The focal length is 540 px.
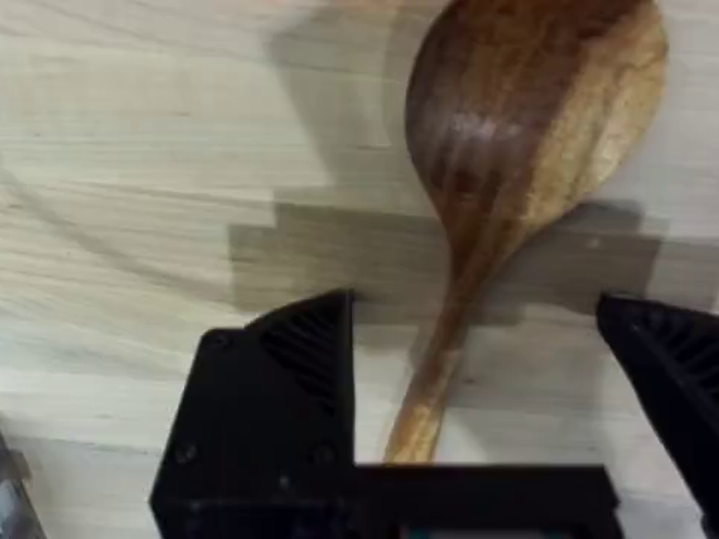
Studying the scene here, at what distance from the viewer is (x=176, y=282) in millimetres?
211

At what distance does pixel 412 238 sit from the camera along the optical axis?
0.649 ft

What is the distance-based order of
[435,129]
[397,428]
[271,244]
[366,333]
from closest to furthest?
[435,129] → [271,244] → [366,333] → [397,428]

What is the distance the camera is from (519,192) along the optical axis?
6.87 inches

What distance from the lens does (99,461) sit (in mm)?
270

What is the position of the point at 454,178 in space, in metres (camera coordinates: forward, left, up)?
(0.173, -0.030, 0.029)

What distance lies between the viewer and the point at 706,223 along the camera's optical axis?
19.1 cm

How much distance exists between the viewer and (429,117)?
6.39 inches

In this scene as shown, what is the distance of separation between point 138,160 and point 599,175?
5.93 inches

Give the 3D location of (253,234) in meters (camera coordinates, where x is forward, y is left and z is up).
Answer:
(0.199, 0.039, 0.013)

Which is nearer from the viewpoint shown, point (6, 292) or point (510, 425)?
point (6, 292)

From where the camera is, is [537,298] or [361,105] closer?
[361,105]

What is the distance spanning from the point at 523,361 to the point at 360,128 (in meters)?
0.12

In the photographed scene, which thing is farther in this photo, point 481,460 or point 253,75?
point 481,460

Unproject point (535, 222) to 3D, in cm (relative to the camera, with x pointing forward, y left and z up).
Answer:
(17.9, -5.8, 1.5)

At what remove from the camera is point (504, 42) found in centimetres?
15.1

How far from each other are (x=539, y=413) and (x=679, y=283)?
0.08 m

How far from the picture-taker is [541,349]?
223mm

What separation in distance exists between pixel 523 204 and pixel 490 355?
0.245 ft

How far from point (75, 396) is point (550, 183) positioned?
22.0 cm

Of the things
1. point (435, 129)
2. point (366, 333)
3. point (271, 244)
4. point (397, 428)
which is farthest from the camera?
point (397, 428)

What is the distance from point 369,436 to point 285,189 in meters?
0.13

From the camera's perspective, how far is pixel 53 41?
166mm
